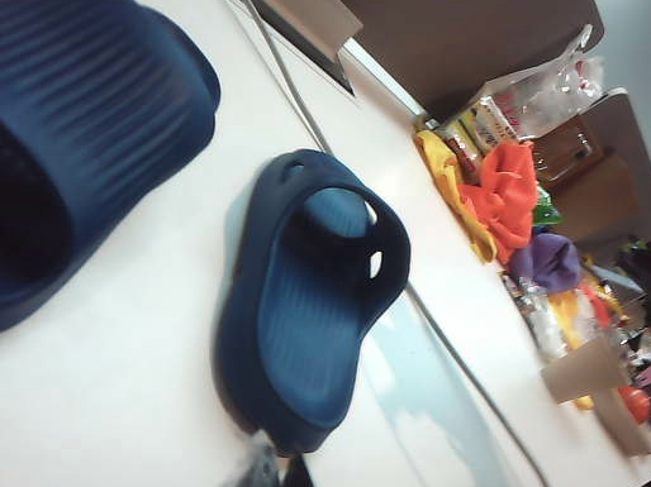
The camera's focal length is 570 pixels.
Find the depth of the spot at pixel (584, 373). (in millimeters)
Maybe 785 mm.
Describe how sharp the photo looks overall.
Somewhat soft and blurry.
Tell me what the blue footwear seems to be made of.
It seems to be made of molded foam or rubber.
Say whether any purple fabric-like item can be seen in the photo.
Yes, there is.
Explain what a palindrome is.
A palindrome is a word or phrase that reads the same forwards and backwards, such as "level".
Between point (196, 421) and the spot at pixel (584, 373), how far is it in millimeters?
Estimated: 669 mm.
